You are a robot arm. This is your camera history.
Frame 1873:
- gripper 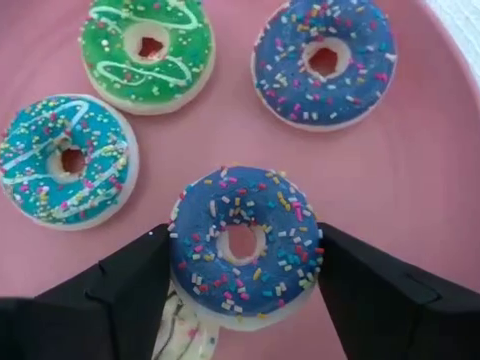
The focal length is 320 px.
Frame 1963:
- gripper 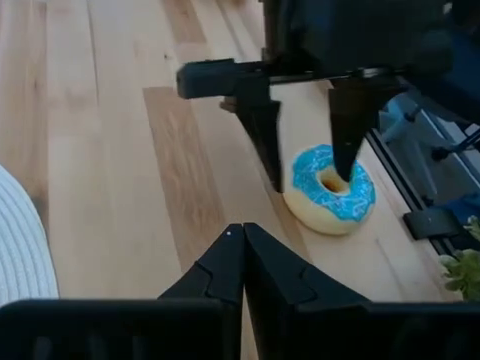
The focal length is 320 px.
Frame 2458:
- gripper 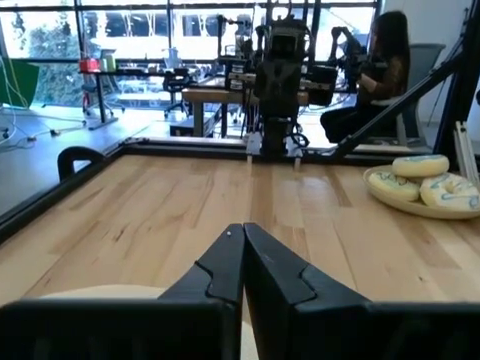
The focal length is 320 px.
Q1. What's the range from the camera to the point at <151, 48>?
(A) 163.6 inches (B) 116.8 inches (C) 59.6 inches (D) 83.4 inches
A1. A

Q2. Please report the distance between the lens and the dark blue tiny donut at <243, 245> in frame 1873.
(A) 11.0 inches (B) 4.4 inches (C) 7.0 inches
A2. B

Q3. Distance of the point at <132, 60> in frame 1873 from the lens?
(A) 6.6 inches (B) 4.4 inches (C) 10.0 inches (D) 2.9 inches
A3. B

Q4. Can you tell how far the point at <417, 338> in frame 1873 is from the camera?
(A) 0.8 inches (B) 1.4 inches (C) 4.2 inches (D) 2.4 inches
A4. D

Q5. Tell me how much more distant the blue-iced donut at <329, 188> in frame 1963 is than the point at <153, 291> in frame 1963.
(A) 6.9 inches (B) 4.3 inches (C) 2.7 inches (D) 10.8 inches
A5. C

